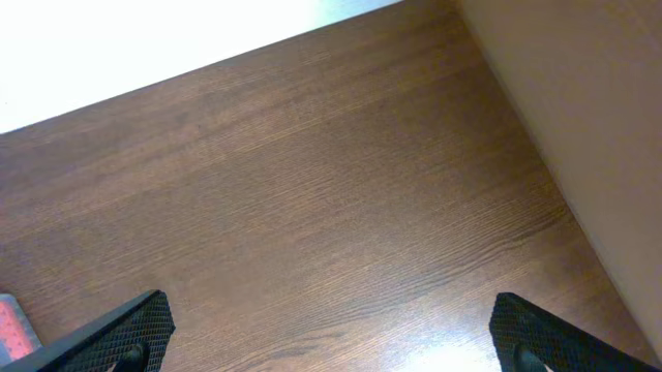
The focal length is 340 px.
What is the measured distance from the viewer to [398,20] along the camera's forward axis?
1.758 ft

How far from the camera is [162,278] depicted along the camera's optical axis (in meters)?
0.424

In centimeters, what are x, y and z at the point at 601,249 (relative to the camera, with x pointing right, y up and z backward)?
(37.8, -9.0, -45.9)

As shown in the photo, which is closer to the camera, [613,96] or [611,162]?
[613,96]

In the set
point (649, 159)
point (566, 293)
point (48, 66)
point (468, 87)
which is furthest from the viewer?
point (468, 87)

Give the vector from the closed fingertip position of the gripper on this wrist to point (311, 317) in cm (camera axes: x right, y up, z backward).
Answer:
(-2.0, -13.4, -33.1)

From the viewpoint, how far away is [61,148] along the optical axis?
452 millimetres

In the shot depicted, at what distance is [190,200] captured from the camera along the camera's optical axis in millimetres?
448

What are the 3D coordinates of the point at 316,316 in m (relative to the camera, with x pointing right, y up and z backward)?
(-0.015, -0.168, -0.426)

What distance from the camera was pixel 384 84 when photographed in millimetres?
508

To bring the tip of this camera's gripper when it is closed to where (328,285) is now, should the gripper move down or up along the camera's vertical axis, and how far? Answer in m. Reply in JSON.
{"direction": "down", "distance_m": 0.097}

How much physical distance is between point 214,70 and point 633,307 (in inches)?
26.34

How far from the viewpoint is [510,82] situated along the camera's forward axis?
50.5 cm

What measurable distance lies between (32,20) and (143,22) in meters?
0.097

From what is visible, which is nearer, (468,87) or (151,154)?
(151,154)

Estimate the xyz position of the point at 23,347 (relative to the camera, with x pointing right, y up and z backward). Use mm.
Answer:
(-344, -184, -376)

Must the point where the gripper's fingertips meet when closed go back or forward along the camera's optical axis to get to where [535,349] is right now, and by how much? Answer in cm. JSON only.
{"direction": "back", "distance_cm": 1.9}

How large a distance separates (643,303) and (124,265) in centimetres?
66.7

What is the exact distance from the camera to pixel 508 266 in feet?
1.504

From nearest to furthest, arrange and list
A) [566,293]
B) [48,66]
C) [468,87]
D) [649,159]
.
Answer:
[649,159] < [48,66] < [566,293] < [468,87]

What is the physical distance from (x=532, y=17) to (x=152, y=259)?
22.70 inches

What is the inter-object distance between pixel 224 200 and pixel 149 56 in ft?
0.692

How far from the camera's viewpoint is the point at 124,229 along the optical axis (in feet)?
1.424

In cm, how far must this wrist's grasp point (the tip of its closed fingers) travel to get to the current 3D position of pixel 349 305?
36.0

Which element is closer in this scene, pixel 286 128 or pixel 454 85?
pixel 286 128

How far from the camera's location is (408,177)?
1.566 ft

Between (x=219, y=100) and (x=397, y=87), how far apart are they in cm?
26.4
